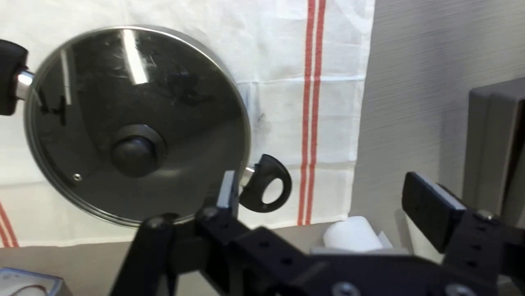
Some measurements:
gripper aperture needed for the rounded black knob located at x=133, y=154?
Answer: approximately 4.4 cm
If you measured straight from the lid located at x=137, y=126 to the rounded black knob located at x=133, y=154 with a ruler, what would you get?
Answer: approximately 3.4 cm
